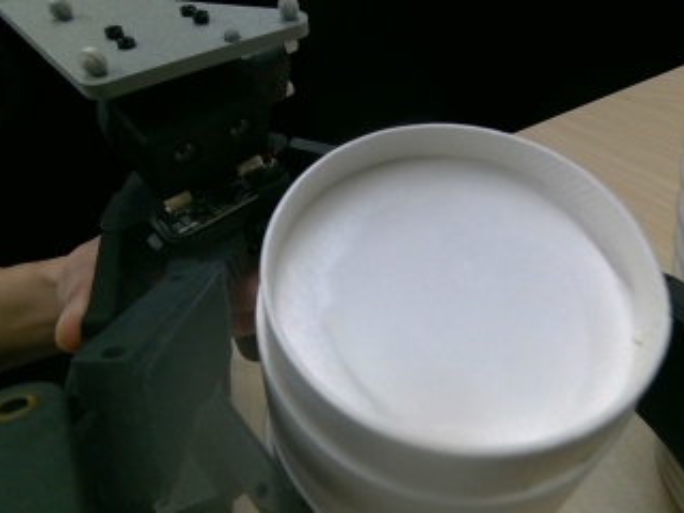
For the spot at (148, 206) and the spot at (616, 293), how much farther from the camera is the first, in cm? 8.4
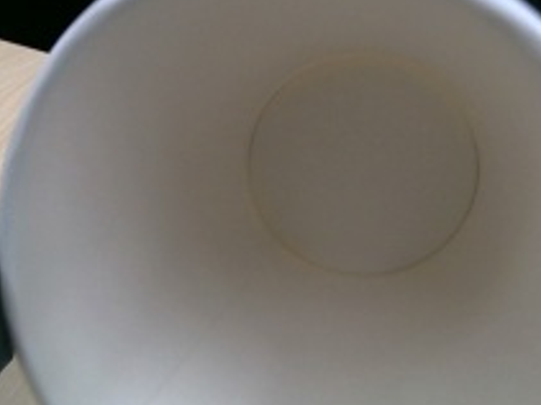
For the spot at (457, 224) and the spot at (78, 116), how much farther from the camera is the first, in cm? 3.8
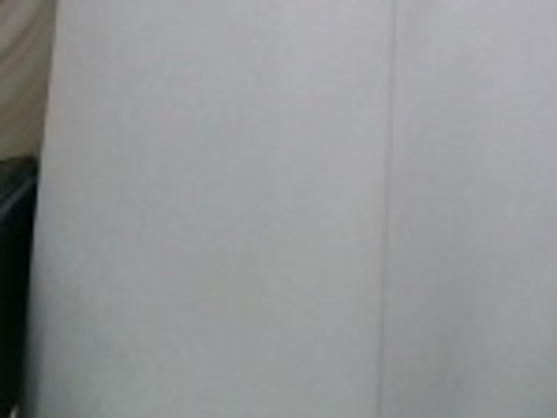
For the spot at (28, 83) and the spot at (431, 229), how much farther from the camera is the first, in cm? 11.2
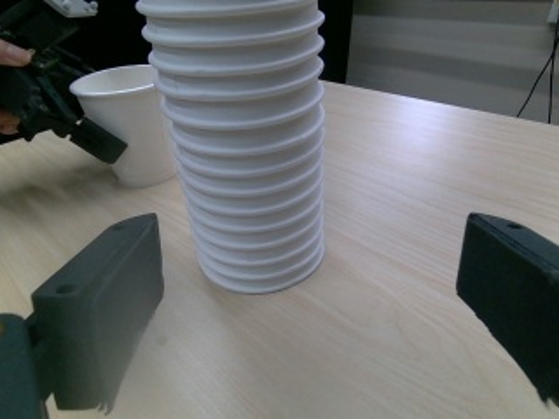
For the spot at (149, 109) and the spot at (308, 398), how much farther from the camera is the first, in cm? 13.9
